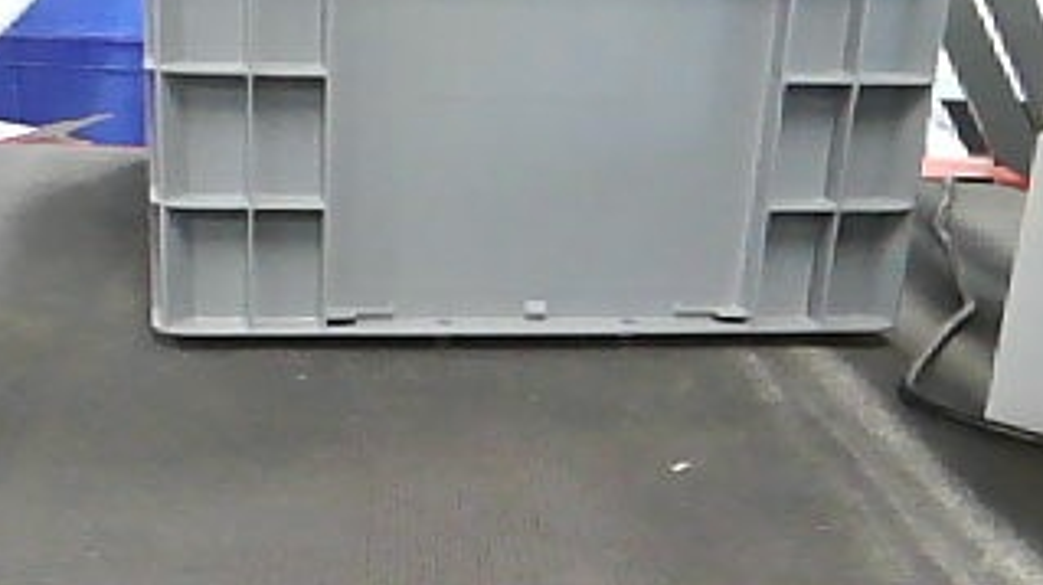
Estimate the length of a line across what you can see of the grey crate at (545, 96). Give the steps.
True span ≈ 37.6 cm
Edge pixels: (155, 96), (926, 96)
Apparent span = 926 − 155 = 771 px
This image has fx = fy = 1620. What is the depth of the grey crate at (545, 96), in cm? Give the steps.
Distance from the camera = focal length × true span / apparent span = 1620 × 37.6 / 771 = 79.0 cm
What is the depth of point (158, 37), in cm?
75.9
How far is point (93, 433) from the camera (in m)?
0.702
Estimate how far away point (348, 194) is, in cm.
80.0
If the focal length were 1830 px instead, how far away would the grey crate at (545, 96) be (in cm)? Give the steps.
Distance from the camera = focal length × true span / apparent span = 1830 × 37.6 / 771 = 89.2 cm
